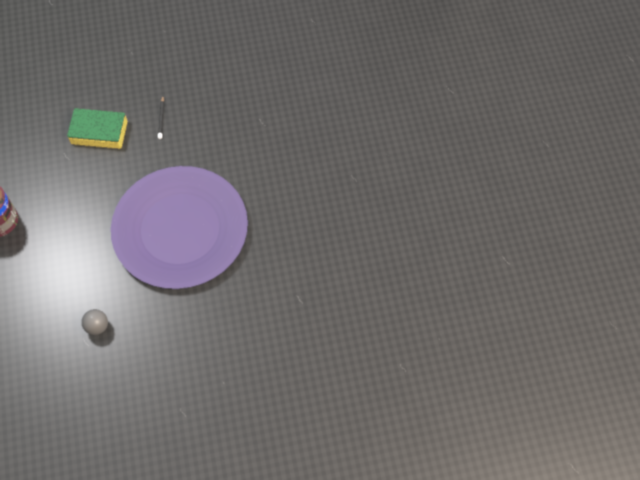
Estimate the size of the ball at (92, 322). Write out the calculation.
True span: about 4.1 cm
Endpoints: (81, 322), (107, 322)
Span in pixels = 107 - 81 = 26 px
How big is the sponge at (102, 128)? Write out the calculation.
True span: about 9.9 cm
Endpoints: (70, 125), (124, 130)
Span in pixels = sqrt((124 - 70)^2 + (130 - 125)^2) = 54 px
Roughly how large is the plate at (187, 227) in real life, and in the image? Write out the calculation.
True span: about 23.6 cm
Endpoints: (111, 227), (246, 227)
Span in pixels = 246 - 111 = 135 px
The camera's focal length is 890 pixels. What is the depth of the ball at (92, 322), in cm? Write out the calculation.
Distance = focal length * true span / span in pixels = 890 * 4.1 / 26 = 140.3 cm
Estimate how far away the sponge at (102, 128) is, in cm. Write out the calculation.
Distance = focal length * true span / span in pixels = 890 * 9.9 / 54 = 163.2 cm
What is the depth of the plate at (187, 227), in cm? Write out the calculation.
Distance = focal length * true span / span in pixels = 890 * 23.6 / 135 = 155.6 cm
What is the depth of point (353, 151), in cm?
164.6
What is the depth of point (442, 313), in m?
1.510
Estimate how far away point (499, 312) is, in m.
1.511
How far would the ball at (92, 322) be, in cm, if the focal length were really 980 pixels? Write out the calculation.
Distance = focal length * true span / span in pixels = 980 * 4.1 / 26 = 154.5 cm
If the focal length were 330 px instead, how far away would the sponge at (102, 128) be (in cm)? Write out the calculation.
Distance = focal length * true span / span in pixels = 330 * 9.9 / 54 = 60.5 cm
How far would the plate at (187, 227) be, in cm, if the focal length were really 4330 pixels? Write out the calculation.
Distance = focal length * true span / span in pixels = 4330 * 23.6 / 135 = 756.9 cm
